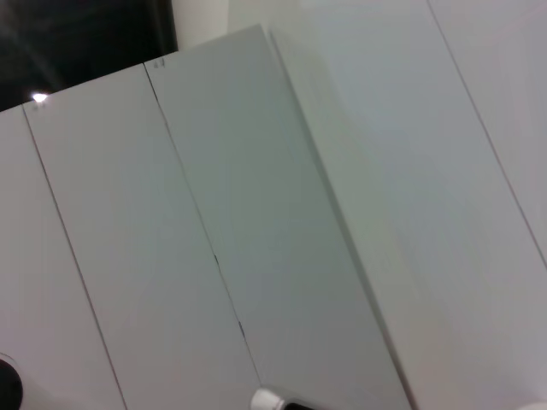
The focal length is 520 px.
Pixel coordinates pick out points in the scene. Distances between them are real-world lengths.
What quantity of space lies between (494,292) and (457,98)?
0.296 meters

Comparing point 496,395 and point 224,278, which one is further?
point 224,278

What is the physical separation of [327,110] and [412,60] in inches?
22.89

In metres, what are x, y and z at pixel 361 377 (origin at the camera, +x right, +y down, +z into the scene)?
(0.236, 0.484, 1.482)

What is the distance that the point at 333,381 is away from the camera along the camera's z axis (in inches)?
58.42

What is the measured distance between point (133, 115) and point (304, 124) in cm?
51.8

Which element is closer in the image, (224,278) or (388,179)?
(388,179)

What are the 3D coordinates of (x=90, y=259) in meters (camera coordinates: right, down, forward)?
(-0.551, 0.152, 1.519)

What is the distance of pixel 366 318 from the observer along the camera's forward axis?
4.928 feet

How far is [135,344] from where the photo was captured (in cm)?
149.2

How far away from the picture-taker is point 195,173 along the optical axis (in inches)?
61.24

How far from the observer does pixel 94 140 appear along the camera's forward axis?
61.51 inches

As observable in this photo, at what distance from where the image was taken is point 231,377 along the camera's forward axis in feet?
4.878

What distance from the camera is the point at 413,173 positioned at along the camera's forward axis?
2.873 feet

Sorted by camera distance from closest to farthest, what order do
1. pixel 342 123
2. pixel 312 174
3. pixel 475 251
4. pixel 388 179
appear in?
pixel 475 251
pixel 388 179
pixel 342 123
pixel 312 174

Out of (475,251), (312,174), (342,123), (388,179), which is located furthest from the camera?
(312,174)

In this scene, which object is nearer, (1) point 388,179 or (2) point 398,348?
(1) point 388,179

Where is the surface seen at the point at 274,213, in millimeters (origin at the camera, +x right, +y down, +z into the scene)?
(-13, 20, 1542)

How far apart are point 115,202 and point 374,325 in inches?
33.11

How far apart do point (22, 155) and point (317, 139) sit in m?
0.874

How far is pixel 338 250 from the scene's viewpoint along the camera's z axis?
5.013ft

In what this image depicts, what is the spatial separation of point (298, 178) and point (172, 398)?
0.729m

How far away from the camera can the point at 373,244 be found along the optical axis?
1354mm
